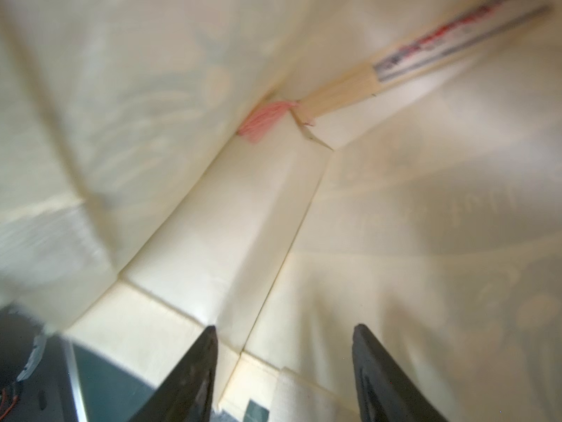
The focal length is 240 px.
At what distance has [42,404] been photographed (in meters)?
0.215

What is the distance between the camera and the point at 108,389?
224mm

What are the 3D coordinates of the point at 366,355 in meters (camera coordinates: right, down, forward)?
(0.028, 0.044, 0.078)

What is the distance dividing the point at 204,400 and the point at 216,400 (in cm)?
6.7

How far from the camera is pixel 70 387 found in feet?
0.730

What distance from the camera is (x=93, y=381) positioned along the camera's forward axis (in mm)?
226

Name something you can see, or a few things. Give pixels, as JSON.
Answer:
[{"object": "pink fan", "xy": [348, 85]}]

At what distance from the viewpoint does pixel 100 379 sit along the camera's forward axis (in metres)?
0.227

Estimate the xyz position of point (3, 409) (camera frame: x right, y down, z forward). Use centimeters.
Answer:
(-25.1, 16.7, 21.0)

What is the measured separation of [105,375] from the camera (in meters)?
0.227

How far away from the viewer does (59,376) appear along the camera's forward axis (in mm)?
224

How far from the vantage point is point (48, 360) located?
22.8 cm
